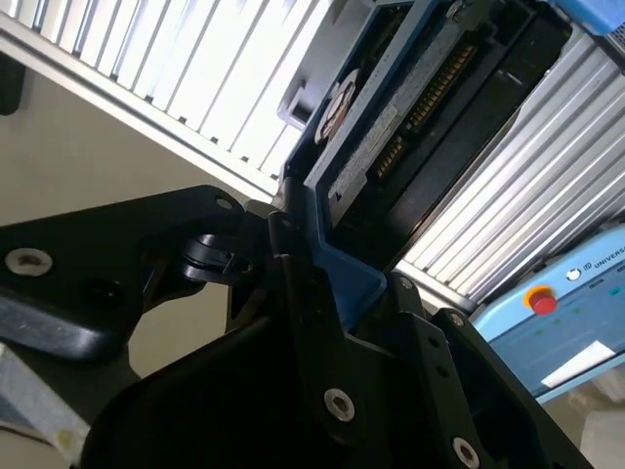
[request] Depth to pixel (186, 136), please. Answer in cm. Return JSON.
[reply] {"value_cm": 43.6}
[request] Which of the two, pixel (199, 141) or pixel (30, 146), is further from the camera? Return JSON.
[reply] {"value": "pixel (30, 146)"}
[request] So how far away from us is pixel (99, 150) in this picture, in cm? Return JSON.
[reply] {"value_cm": 123.5}
[request] How far do you reckon pixel (337, 54) is from pixel (142, 102), in cm? Return JSON.
[reply] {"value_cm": 21.6}
[request] How far does pixel (337, 54) lie from the point of view of this shot, in cm? Return JSON.
[reply] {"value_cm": 38.8}
[request] I'm wondering how far pixel (199, 141) is from pixel (360, 18). Answer in cm. Return JSON.
[reply] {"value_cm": 21.4}
[request] How far into the scene is pixel (142, 102), counting from the camera, in cm? Return JSON.
[reply] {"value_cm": 41.8}
[request] how far apart pixel (30, 146) and pixel (186, 136)
Answer in cm. Return JSON.
[reply] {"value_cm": 110.9}
